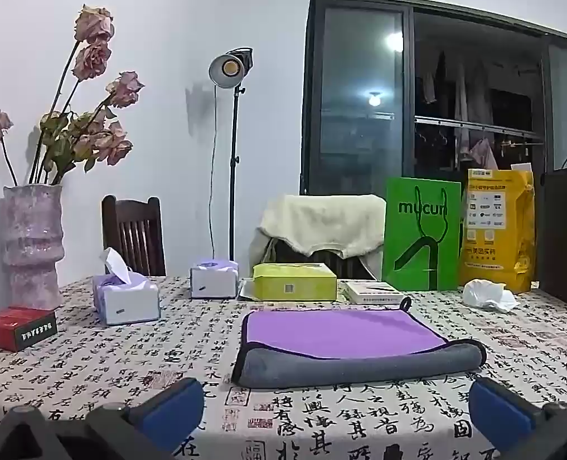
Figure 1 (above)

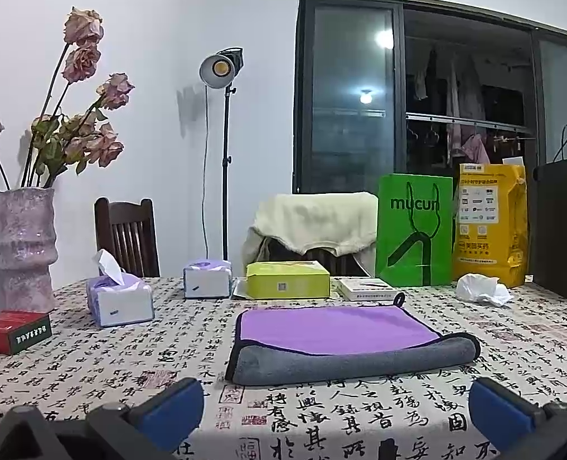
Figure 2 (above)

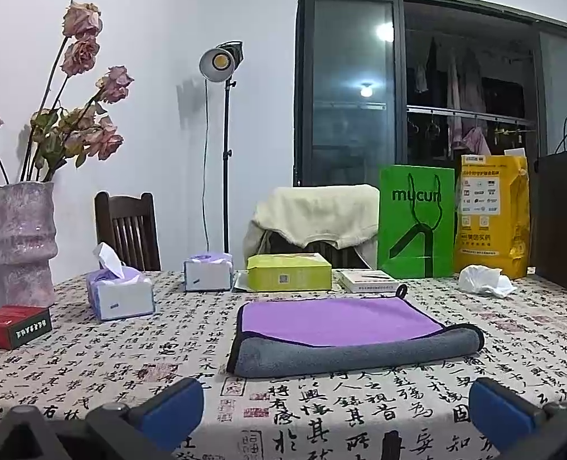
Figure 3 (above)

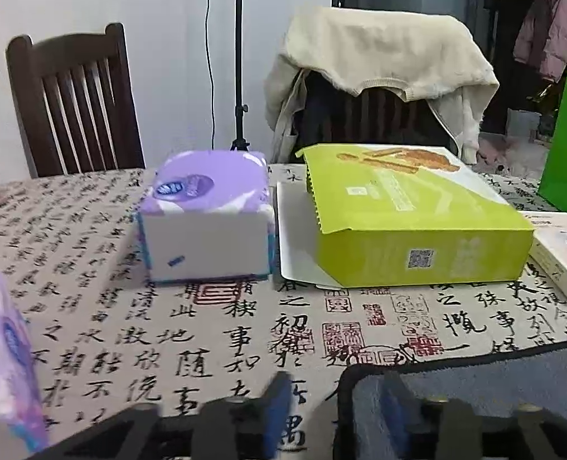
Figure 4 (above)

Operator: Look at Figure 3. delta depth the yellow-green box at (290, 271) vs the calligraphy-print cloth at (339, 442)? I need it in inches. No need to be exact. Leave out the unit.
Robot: 20
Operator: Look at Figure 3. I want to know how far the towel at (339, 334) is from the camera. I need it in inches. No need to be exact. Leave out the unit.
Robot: 21
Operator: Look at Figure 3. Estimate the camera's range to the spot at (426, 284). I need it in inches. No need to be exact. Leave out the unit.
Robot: 35
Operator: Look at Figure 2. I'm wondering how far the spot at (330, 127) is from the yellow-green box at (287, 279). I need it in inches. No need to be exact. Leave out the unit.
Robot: 72
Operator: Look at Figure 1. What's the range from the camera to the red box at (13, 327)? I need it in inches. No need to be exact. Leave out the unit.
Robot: 19
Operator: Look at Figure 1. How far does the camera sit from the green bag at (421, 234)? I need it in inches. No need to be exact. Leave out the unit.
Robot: 37
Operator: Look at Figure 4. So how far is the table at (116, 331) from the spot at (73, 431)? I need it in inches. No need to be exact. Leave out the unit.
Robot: 3
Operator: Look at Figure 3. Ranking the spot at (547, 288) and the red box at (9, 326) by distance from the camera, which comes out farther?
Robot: spot at (547, 288)
